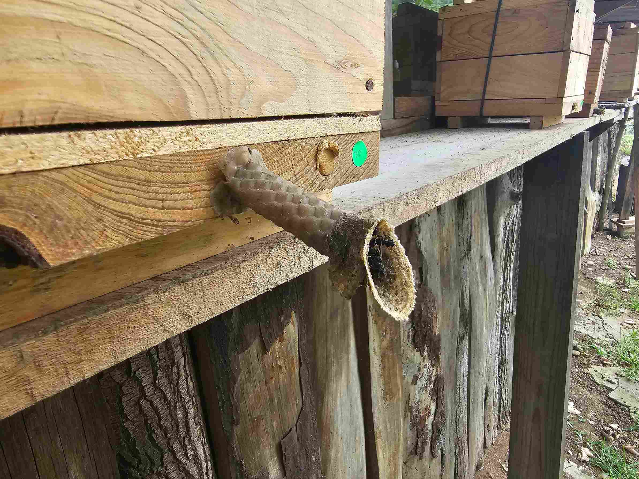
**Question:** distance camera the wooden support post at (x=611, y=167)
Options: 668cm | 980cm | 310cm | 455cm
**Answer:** 310cm

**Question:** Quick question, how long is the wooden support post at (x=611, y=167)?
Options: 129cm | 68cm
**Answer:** 68cm

